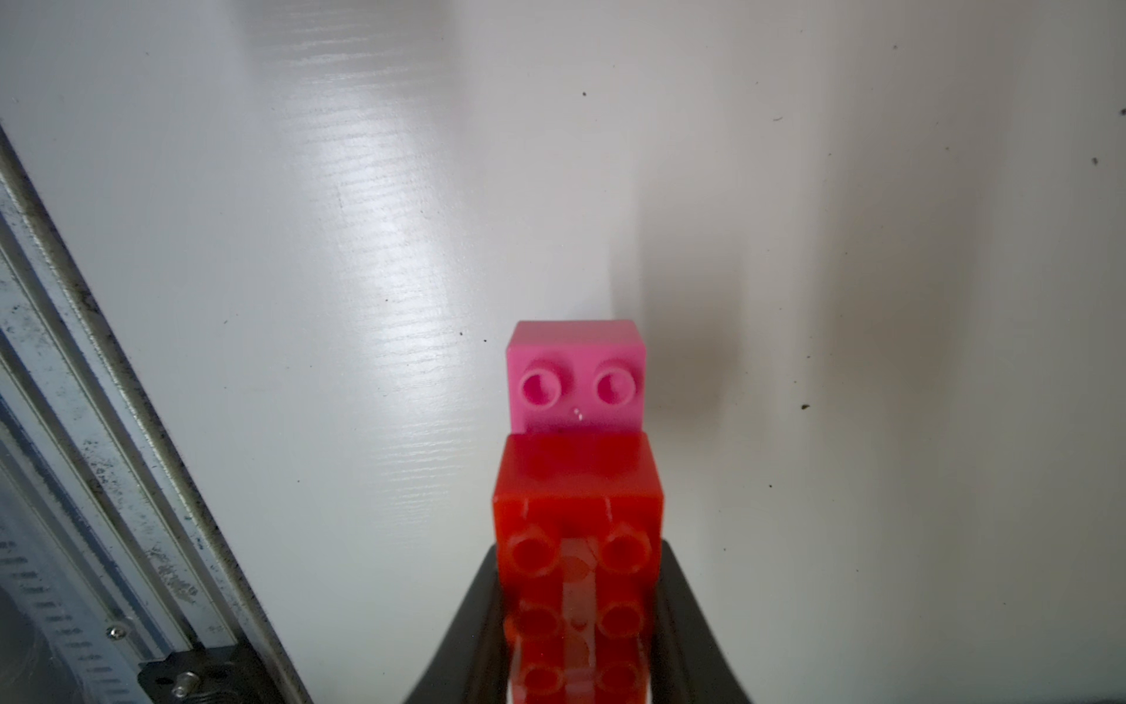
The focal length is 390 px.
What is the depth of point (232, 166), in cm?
15.9
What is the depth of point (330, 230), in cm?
16.9
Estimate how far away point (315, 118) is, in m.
0.154
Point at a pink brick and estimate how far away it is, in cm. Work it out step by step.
Pixel: (576, 362)
Edges: (508, 377), (644, 376)
Size in pixels = √((644 − 508)² + (377 − 376)²) = 136 px
Real size ≈ 3.0 cm
Distance from the camera = focal length × real size / size in pixels = 390 × 3.0 / 136 = 8.6 cm
